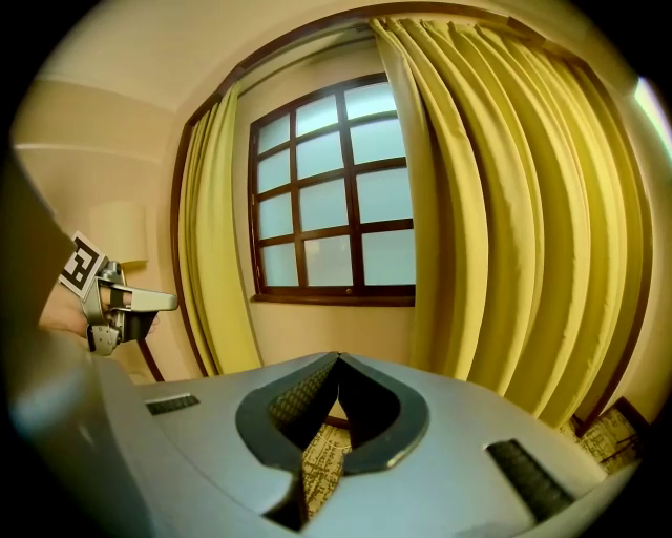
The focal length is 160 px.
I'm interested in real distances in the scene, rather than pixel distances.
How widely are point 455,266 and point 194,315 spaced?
1.296m

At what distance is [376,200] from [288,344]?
867 millimetres

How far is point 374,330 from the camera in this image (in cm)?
65.2

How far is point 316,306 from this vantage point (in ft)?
2.403

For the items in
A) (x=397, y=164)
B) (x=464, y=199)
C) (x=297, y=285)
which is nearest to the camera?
(x=464, y=199)

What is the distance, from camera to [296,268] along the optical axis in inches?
30.22

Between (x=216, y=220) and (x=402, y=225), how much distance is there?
0.894 m

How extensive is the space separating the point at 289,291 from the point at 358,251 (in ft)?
1.363

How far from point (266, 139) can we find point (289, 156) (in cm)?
26.0

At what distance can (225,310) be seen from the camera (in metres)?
0.729

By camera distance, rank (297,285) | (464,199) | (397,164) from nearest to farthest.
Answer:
(464,199) < (397,164) < (297,285)

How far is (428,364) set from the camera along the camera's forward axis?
18.08 inches

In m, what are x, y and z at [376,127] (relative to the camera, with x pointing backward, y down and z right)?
(-0.550, -0.626, 0.170)

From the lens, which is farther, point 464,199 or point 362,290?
point 362,290

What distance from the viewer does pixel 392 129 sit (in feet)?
1.740

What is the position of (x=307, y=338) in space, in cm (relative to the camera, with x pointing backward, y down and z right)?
(-77.9, 36.6, -16.2)

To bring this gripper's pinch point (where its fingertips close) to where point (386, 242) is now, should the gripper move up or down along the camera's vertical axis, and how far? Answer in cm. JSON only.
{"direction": "up", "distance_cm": 16.0}

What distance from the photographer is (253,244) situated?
83.3 cm

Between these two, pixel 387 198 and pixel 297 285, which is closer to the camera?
pixel 387 198

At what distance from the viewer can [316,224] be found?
0.702 meters

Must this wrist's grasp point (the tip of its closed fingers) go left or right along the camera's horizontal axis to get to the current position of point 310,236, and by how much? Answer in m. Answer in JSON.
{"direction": "left", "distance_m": 0.122}

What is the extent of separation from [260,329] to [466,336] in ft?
3.345

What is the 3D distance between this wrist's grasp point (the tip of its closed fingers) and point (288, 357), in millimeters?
931

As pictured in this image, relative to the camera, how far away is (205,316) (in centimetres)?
70.0

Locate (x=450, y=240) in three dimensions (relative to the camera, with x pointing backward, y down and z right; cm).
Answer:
(-38.5, -8.1, 31.8)

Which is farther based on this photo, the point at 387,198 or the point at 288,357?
the point at 288,357

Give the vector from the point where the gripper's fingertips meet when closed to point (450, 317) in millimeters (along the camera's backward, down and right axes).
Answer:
(-294, 92, 343)
